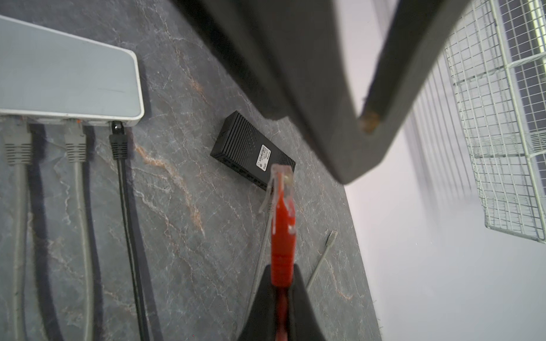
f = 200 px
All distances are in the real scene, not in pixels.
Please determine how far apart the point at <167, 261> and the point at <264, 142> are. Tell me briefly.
Looks like 7.5 inches.
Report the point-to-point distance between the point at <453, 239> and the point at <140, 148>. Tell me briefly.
Estimated: 24.3 inches.
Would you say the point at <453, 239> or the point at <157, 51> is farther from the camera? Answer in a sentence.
The point at <453, 239> is more distant.
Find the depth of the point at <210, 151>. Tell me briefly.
Close to 10.8 inches.
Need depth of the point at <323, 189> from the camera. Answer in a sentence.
It's about 18.4 inches away.
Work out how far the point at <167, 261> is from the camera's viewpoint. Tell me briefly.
Somewhere near 8.7 inches.
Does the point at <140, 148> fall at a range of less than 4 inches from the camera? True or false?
False.
